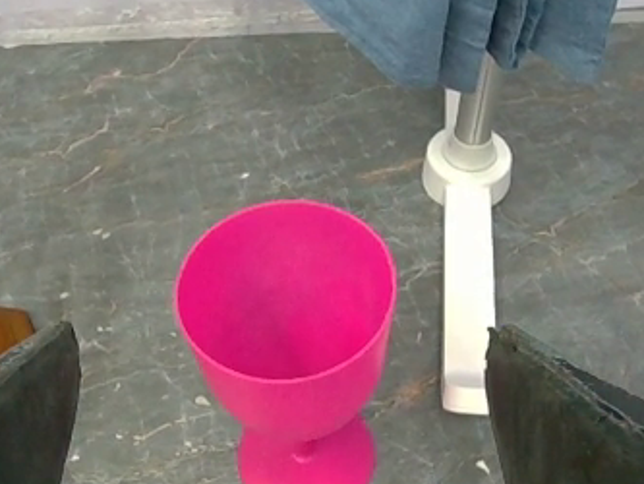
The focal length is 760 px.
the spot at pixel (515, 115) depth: 0.570 metres
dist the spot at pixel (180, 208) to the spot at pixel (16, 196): 0.123 metres
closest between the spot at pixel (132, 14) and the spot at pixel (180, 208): the spot at pixel (180, 208)
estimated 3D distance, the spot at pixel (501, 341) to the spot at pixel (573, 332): 0.337 metres
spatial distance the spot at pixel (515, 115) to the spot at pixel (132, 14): 0.322 metres
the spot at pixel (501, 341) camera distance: 0.142 metres
